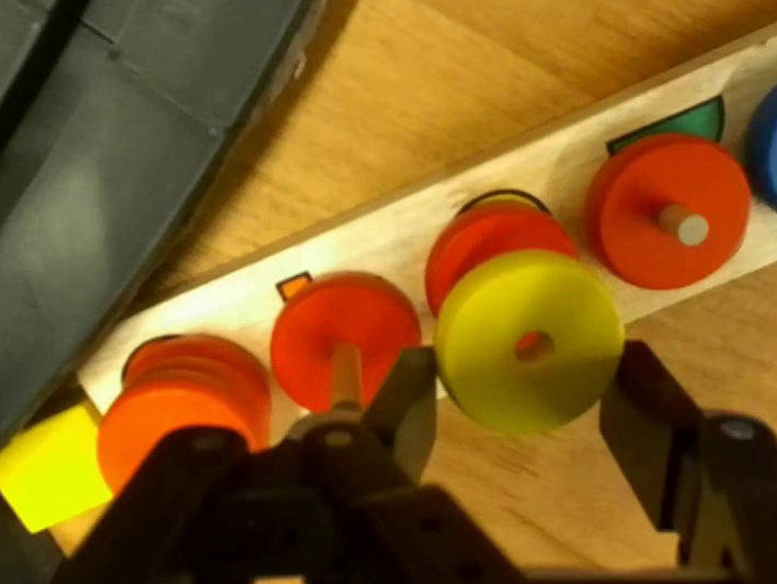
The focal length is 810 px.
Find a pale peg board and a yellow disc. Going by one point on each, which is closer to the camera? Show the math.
Pale peg board: at (375, 240), depth ≈ 19.7 cm
Yellow disc: at (527, 343), depth ≈ 15.7 cm
Depths: 15.7 < 19.7
Closer to the camera: yellow disc
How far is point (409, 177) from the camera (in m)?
0.20
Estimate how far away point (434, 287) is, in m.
0.19
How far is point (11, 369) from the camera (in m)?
0.17
